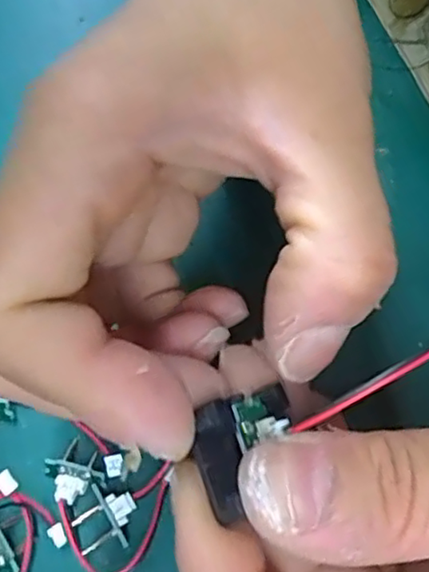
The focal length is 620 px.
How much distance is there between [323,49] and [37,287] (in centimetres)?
6.8

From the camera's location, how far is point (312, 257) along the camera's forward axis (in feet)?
0.36

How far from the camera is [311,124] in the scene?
11.1cm

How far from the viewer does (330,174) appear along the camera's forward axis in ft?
0.36

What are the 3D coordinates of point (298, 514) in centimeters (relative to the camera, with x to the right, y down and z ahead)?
(1.3, 3.5, 10.2)

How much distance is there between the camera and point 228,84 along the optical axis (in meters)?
0.11

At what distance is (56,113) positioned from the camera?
0.10 m

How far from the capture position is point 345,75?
11.4 centimetres

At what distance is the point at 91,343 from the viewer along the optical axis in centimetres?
10.4

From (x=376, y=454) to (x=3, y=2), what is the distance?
21.9 cm

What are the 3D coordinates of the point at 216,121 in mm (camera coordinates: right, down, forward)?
(0, -30, 110)

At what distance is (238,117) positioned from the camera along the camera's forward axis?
0.11m

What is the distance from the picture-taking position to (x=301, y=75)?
111 mm

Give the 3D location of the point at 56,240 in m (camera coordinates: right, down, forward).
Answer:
(-0.025, -0.008, 0.101)

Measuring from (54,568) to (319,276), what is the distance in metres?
0.11

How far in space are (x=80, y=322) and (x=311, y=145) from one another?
0.05 meters
